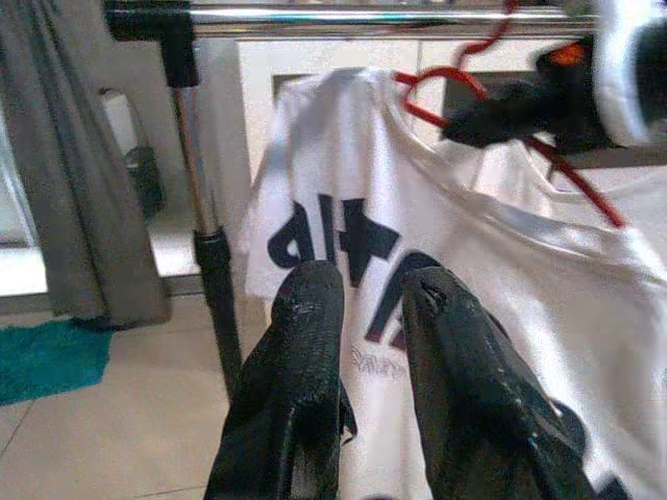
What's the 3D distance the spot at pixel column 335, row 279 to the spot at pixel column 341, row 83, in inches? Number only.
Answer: 11.3
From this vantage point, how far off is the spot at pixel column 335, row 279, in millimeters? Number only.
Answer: 90
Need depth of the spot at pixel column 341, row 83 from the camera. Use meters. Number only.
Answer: 0.339
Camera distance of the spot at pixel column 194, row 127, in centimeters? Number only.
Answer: 33.3
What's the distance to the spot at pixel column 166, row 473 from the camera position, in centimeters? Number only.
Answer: 85.5
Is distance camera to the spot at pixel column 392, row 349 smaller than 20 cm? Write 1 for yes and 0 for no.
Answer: 0
